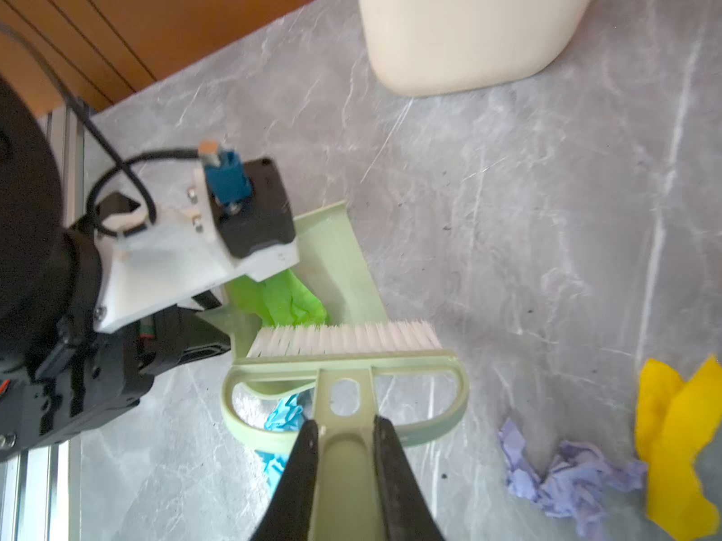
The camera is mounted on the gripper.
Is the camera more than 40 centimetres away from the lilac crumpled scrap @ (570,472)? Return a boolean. false
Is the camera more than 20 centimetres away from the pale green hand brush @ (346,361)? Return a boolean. false
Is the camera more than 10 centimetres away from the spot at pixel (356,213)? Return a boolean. true
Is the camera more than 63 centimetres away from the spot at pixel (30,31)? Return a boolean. false
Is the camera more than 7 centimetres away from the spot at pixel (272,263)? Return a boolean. true
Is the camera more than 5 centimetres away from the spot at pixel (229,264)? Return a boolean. true
